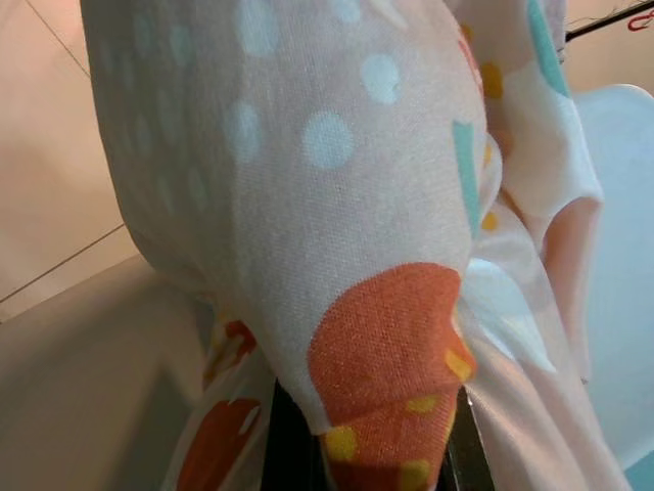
Of point (x=395, y=128) and point (x=621, y=96), the one sitting further away is point (x=621, y=96).
Looking through the camera, point (x=286, y=318) is about 5.9 cm away.
The distance between the camera and point (x=365, y=42) comes out to 6.5 cm.
Along the camera's viewing axis, point (x=297, y=53) is 6.3 cm out.
In camera coordinates, point (x=425, y=198) has a depth of 6.0 cm.
